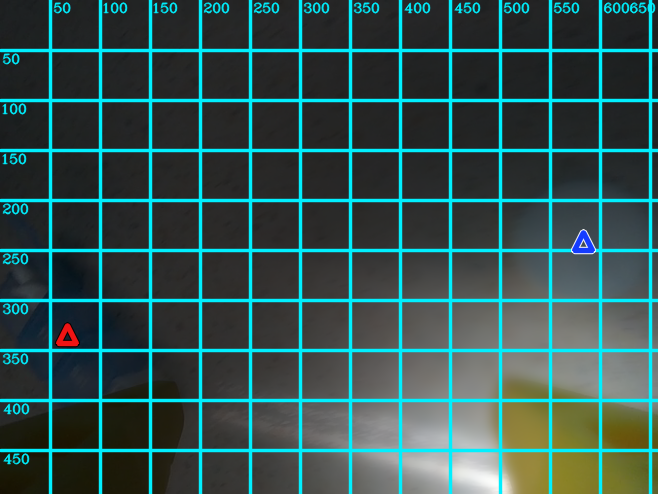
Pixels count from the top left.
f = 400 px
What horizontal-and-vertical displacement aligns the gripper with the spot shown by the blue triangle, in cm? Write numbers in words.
Nine centimetres right, then one centimetre up.
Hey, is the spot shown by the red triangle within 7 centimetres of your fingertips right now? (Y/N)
N.
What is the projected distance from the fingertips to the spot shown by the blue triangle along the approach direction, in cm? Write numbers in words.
Six centimetres.
